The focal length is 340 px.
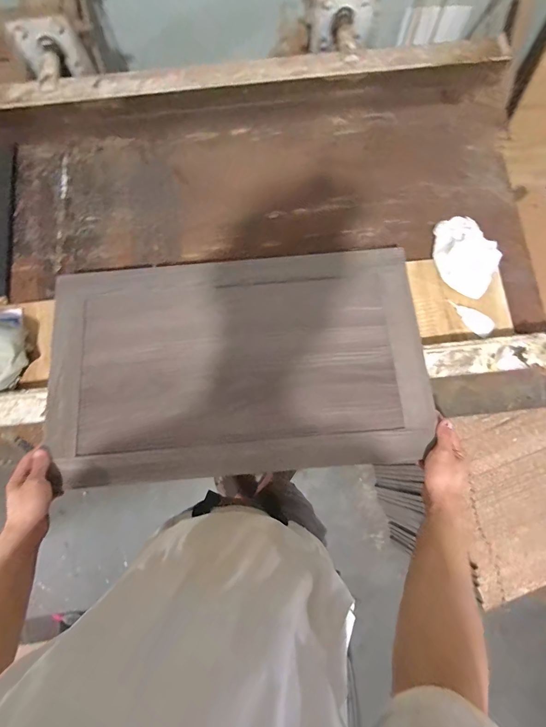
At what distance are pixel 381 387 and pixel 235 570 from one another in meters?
0.356

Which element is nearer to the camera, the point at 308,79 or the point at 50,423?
the point at 50,423

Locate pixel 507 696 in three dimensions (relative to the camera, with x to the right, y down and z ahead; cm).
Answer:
(101.4, 144.1, 146.4)

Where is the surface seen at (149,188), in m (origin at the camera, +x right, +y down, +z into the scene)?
(-0.269, -0.381, 0.737)

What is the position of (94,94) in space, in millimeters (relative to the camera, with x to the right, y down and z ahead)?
(-382, -578, 727)

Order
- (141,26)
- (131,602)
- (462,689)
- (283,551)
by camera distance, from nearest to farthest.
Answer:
(131,602), (462,689), (283,551), (141,26)

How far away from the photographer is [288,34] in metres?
1.030

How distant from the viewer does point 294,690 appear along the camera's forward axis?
237 millimetres

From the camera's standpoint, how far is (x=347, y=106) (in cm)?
74.1

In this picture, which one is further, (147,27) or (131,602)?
(147,27)

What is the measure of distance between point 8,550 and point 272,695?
0.413m

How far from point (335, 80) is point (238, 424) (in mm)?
738

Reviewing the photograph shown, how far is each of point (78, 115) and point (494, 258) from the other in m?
0.917

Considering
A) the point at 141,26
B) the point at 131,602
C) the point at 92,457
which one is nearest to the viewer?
the point at 131,602

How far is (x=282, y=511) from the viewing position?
654 millimetres

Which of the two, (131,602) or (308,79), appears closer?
(131,602)

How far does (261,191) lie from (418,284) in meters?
0.396

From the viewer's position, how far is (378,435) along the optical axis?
0.552 m

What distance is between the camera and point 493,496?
0.756m

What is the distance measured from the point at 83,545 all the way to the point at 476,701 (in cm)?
139.1

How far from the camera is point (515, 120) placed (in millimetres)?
1112

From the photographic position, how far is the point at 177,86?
0.734 meters

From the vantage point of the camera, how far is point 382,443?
0.549m
